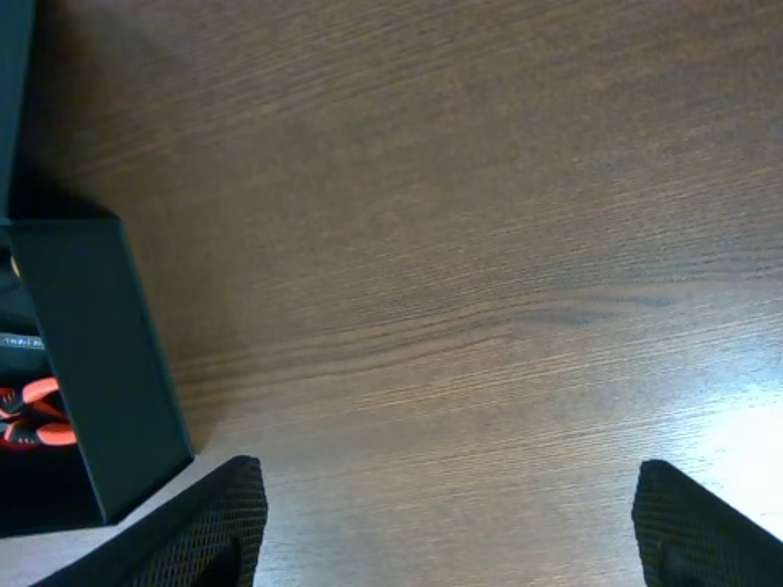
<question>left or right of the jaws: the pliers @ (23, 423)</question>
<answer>left</answer>
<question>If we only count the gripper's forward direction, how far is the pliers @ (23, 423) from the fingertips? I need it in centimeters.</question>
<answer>about 22.5 cm</answer>
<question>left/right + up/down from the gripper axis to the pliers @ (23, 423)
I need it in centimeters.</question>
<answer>left by 30.3 cm, down by 16.8 cm</answer>
